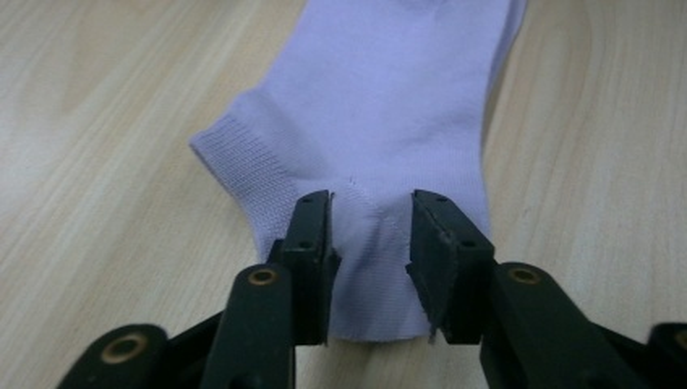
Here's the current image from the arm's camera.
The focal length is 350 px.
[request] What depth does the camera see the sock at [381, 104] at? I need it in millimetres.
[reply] 127 mm
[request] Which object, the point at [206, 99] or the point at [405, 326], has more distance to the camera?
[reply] the point at [206, 99]
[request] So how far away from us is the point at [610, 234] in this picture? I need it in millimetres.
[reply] 116 mm
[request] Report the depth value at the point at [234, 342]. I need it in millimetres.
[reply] 51 mm
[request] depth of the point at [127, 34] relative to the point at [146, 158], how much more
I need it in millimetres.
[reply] 21 mm
